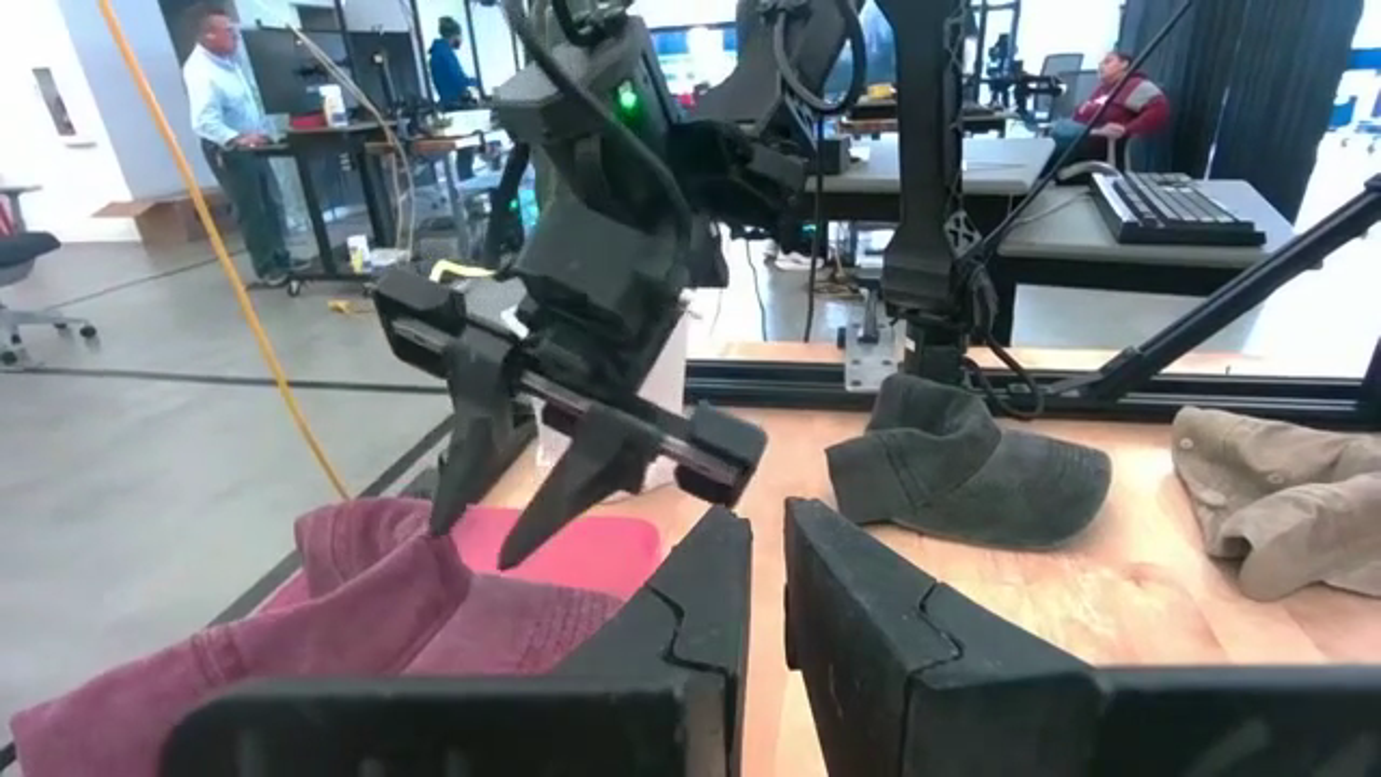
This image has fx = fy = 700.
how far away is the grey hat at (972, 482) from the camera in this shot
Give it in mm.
Looks like 487 mm.
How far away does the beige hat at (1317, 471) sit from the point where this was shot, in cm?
I'd say 46.0 cm.
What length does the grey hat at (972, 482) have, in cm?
Roughly 17.8 cm at its longest.
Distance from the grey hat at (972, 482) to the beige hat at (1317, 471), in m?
About 0.223 m apart.
